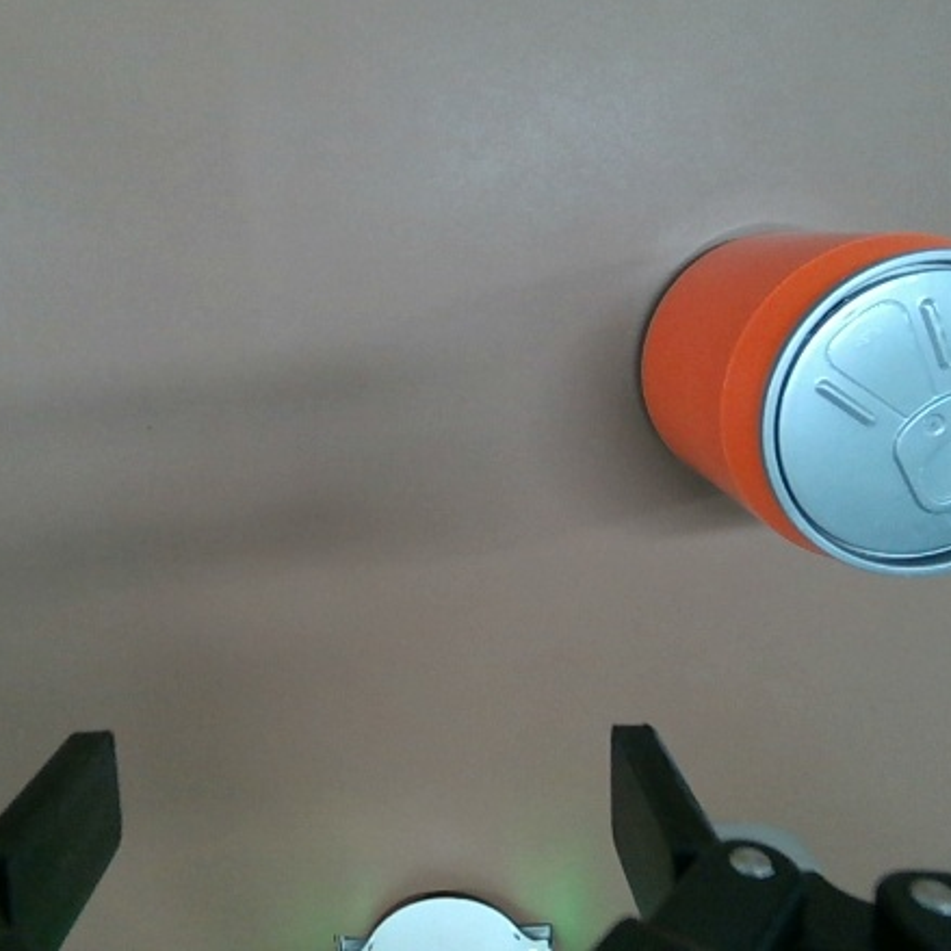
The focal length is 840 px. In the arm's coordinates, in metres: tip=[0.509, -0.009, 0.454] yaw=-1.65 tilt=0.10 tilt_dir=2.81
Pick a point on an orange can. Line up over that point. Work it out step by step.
Orange can: at (884, 393)
Spot straight below the gripper: (416, 381)
Offset right in the picture ≈ 0.231 m
Offset up in the picture ≈ 0.023 m
Picture right, in the arm's axes = (cos(yaw), sin(yaw)) = (cos(-1.65), sin(-1.65)) = (-0.079, -0.997)
Picture up, in the arm's axes = (-sin(yaw), cos(yaw)) = (0.997, -0.079)
Move = offset right × picture right + offset up × picture up = 0.231 × (-0.079, -0.997) + 0.023 × (0.997, -0.079) = (0.005, -0.232) m
Goal = tip + move = (0.509, -0.009) + (0.005, -0.232) = (0.514, -0.241) m
Distance to move = √(0.005² + (-0.232)²) = 0.232 m
Lined up before moving (within 0.02 m)? 0.232 ≥ 0.02, so no
